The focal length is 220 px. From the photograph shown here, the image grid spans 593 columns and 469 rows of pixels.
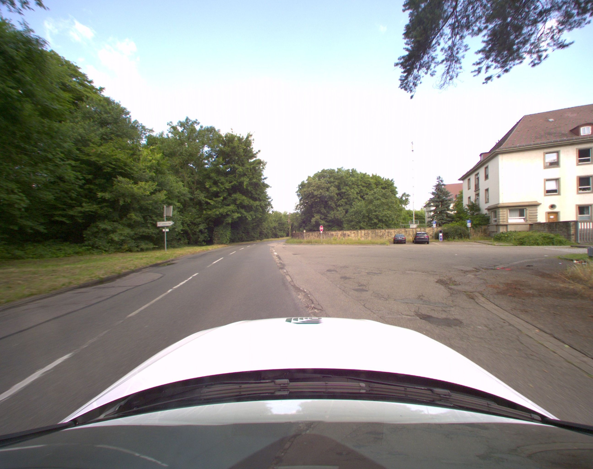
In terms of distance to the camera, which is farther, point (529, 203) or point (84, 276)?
point (529, 203)

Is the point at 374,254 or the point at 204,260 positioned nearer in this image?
the point at 204,260

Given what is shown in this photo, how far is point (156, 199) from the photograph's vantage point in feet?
69.6

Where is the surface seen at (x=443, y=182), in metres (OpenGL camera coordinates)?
(24.45, 8.58, -38.10)

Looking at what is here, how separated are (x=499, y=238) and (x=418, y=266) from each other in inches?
1046

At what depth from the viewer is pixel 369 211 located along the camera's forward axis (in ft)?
165

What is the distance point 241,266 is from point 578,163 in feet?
138

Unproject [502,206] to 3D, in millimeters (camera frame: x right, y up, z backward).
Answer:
(27575, 3544, -30336)

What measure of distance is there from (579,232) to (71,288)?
38.8 m

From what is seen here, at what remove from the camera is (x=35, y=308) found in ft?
16.8

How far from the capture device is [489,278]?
737 centimetres

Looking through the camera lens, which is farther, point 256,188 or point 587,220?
point 256,188

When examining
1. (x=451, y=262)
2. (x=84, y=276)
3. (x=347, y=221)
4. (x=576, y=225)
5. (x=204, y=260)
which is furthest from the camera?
(x=347, y=221)

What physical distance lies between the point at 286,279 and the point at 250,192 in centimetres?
3010

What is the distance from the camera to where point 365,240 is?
33.1m

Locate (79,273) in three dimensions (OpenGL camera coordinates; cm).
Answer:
(-857, -153, -860)

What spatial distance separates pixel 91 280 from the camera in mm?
7921

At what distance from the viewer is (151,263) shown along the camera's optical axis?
12.5 meters

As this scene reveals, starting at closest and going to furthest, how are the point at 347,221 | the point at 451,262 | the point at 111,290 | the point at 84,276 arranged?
the point at 111,290 → the point at 84,276 → the point at 451,262 → the point at 347,221

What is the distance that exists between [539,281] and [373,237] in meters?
33.5

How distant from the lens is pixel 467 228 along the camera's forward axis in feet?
113

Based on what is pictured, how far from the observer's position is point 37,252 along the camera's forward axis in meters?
16.4

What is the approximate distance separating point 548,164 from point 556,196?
13.6 ft
